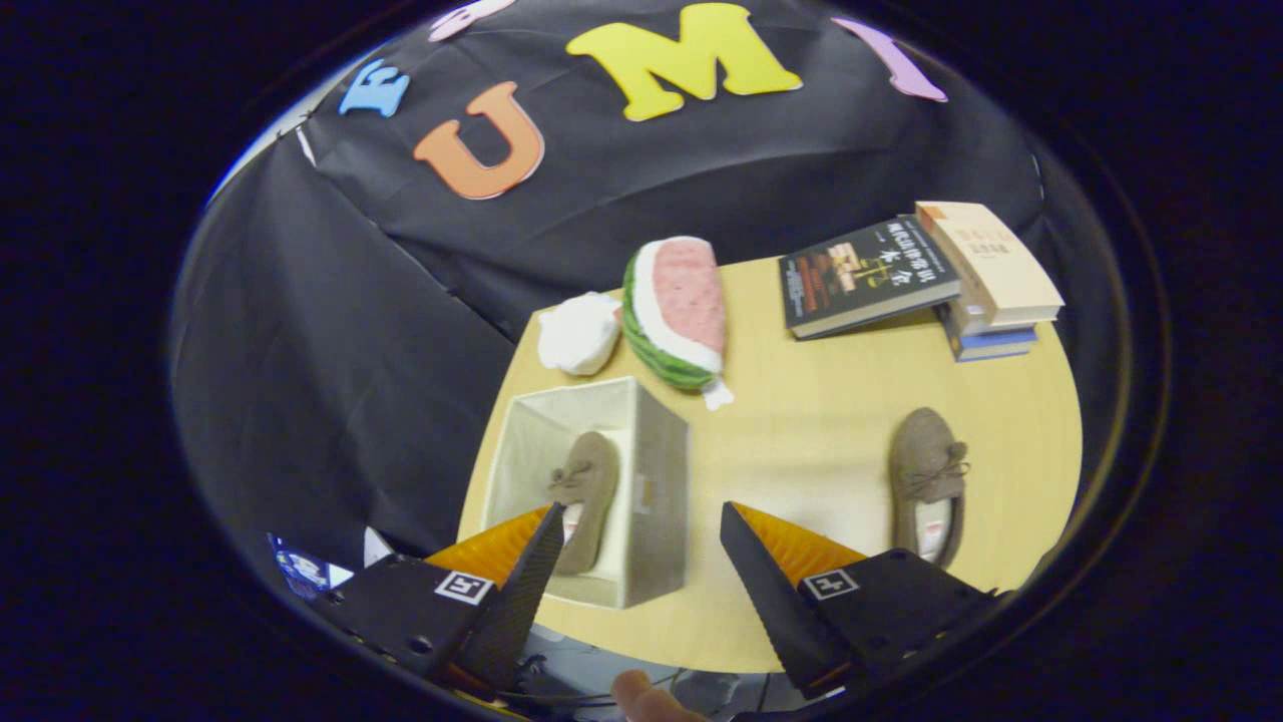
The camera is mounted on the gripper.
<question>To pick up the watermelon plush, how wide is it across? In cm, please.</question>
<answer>14.2</answer>
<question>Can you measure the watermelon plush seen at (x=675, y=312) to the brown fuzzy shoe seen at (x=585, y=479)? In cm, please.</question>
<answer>27.8</answer>
